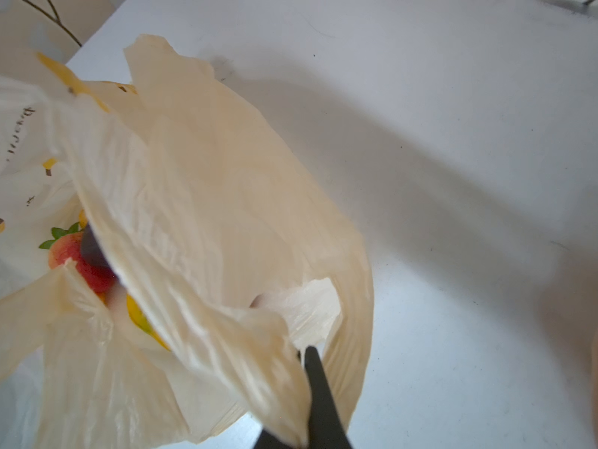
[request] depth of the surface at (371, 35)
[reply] Roughly 31.4 cm.
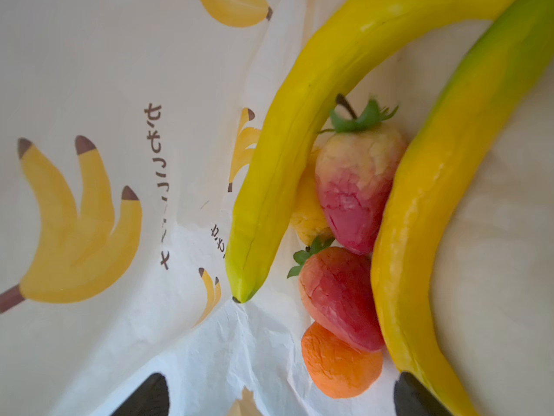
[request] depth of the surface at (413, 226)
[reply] Roughly 13.6 cm.
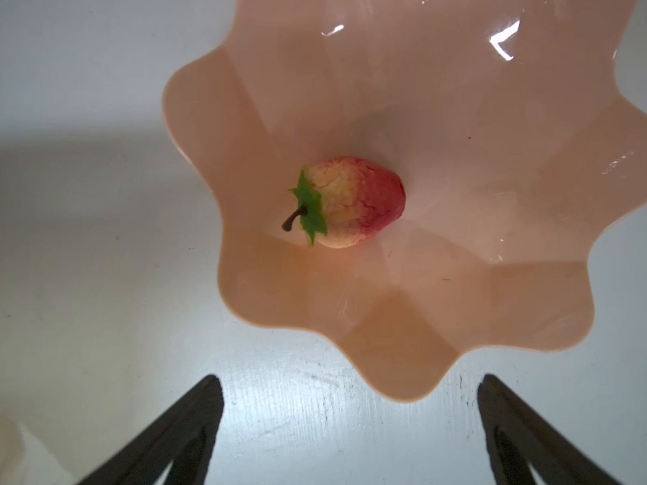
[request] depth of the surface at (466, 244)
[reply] Roughly 18.0 cm.
